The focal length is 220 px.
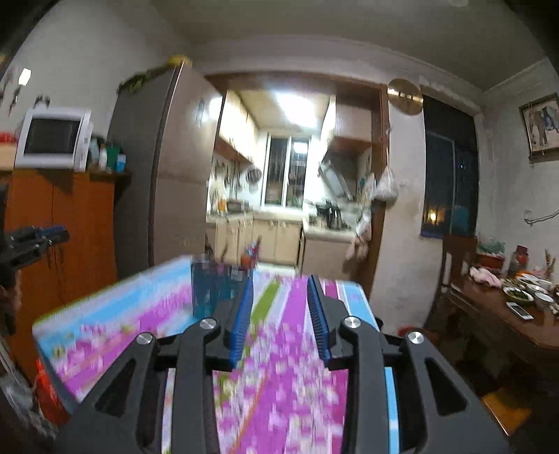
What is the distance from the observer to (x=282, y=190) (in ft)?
12.473

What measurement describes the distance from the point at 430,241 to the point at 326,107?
207.0 cm

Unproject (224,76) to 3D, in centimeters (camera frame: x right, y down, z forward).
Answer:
(-49.0, -135.6, 147.0)

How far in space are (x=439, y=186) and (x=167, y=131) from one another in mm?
2061

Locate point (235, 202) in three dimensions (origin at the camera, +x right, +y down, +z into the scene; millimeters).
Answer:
(-686, -441, 3168)

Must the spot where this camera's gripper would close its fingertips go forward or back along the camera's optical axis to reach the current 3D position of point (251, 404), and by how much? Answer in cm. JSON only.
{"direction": "forward", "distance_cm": 11.9}

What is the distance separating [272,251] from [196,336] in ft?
10.968

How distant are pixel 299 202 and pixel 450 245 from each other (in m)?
2.710

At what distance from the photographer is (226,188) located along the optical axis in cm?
342.0

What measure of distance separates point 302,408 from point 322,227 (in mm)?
2062

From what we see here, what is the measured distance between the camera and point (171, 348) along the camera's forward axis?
2.59 inches

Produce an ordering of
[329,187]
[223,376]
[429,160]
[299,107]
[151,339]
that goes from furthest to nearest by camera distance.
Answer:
[329,187], [299,107], [429,160], [223,376], [151,339]

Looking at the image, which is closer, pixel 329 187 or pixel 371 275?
pixel 371 275

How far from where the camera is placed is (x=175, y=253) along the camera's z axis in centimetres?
118.2

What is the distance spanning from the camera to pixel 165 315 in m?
0.453

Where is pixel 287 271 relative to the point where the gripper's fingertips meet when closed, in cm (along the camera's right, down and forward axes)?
(9.6, 56.3, 303.3)

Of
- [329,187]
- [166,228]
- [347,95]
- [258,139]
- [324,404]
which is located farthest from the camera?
[258,139]

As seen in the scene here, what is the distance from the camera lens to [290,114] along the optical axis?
9.338 feet

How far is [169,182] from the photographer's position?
1.040 metres

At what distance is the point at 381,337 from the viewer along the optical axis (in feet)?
0.227

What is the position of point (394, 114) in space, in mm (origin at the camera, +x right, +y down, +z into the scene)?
(918, -950, 1368)

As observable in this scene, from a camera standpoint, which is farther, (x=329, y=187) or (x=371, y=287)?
(x=329, y=187)

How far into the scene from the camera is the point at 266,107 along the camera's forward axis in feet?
8.665

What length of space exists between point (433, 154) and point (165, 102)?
80.53 inches

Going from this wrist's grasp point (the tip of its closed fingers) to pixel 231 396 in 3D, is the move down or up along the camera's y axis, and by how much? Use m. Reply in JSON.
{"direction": "down", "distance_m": 0.226}

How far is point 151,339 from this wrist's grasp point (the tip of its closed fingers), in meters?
0.083

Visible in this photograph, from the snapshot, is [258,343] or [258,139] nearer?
[258,343]
